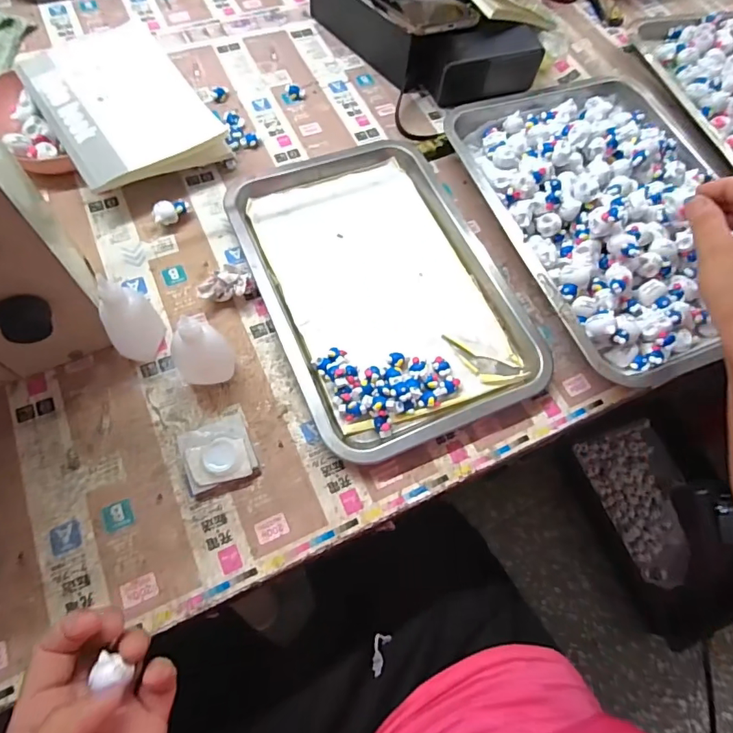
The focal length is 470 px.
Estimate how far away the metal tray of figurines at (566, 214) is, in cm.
46.1
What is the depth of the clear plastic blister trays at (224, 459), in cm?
36.5
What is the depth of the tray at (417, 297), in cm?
42.7
